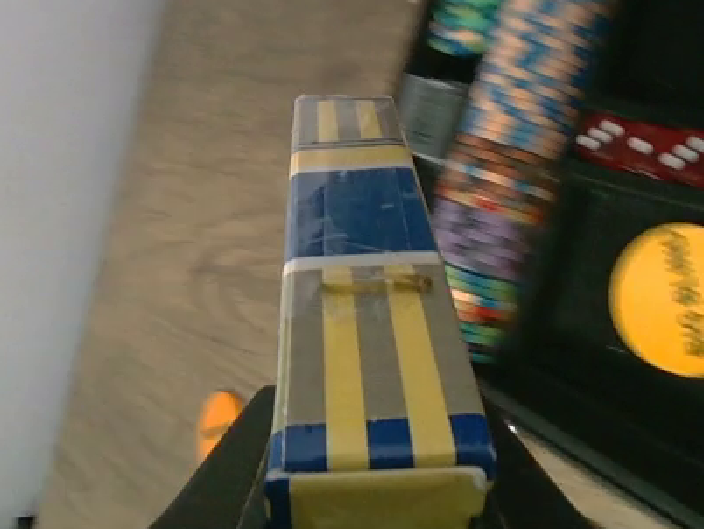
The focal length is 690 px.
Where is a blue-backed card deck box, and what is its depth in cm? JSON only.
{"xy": [382, 459], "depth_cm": 6.7}
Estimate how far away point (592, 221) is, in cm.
24.7
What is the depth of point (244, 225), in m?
0.46
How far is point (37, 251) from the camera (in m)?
0.69
